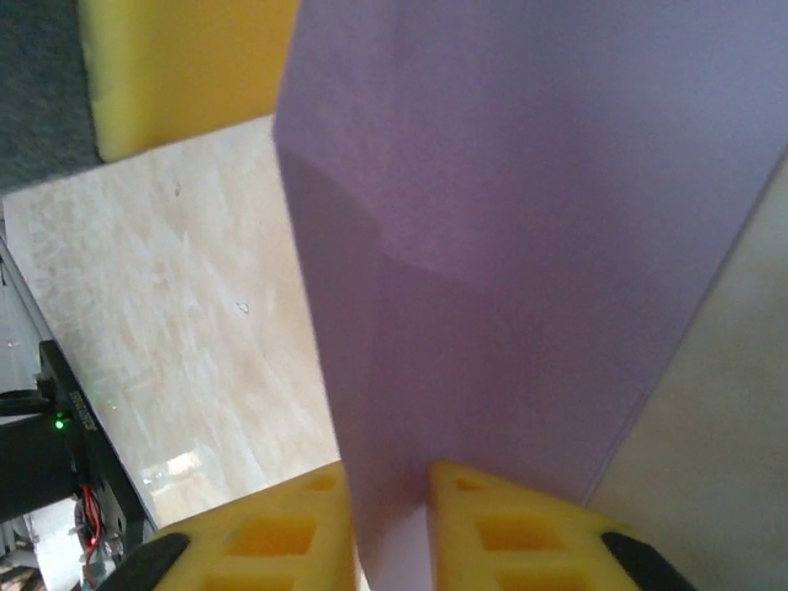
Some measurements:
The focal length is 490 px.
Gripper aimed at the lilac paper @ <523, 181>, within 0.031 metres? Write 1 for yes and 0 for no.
0

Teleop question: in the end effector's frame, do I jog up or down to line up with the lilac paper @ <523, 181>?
up

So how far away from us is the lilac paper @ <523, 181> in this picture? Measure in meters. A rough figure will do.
0.08 metres

